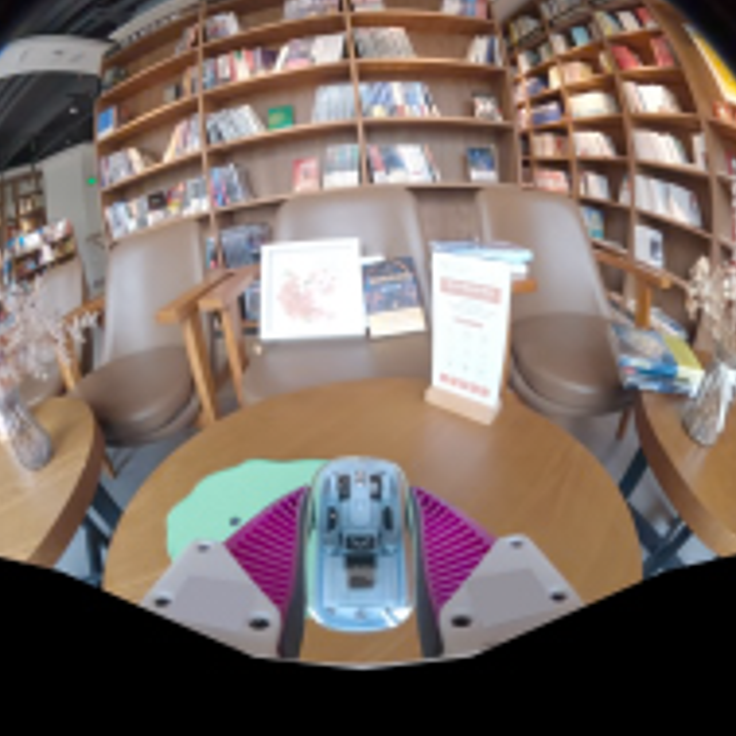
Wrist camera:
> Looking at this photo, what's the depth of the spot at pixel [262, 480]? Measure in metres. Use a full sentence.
The spot at pixel [262, 480] lies at roughly 0.385 metres from the camera.
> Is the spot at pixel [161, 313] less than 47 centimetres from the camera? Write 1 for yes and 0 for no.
0
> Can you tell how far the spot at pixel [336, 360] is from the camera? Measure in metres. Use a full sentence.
The distance from the camera to the spot at pixel [336, 360] is 0.832 metres.
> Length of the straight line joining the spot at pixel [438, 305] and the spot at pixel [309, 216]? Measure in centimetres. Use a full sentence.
The vector from the spot at pixel [438, 305] to the spot at pixel [309, 216] has a length of 74.1 centimetres.
